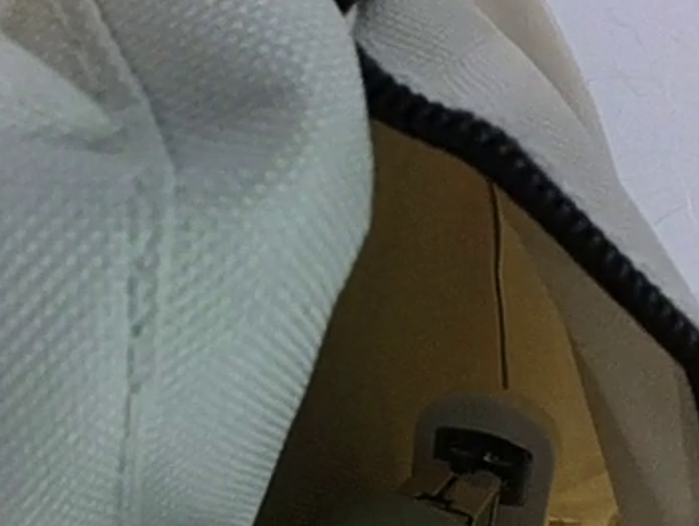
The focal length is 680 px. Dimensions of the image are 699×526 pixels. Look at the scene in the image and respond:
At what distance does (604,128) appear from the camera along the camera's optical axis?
21.07 inches

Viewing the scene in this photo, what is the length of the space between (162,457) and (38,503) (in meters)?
0.011

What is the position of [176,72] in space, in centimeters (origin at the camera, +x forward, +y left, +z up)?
(4.9, 1.3, 1.5)

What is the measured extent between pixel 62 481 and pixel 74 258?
0.055 ft

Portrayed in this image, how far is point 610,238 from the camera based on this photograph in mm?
53

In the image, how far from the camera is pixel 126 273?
0.156 ft

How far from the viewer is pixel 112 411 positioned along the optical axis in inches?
1.86

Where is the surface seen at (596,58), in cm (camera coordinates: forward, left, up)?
(52.6, -20.8, 16.9)

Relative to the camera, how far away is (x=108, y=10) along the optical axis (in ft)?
0.161

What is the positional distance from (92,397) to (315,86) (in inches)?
1.12

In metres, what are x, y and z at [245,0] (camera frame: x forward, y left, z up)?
(0.049, 0.008, 0.020)

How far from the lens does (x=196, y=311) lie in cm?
5.2

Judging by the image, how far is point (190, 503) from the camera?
0.055 metres

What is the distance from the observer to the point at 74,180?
0.046m

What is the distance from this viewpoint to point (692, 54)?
491mm
